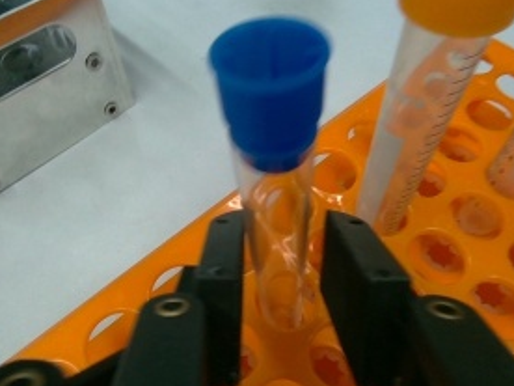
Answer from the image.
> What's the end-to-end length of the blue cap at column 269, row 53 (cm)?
1.9
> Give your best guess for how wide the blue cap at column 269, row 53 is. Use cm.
1.3
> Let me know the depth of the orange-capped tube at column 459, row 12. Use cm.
6.7
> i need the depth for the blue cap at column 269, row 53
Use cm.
5.2
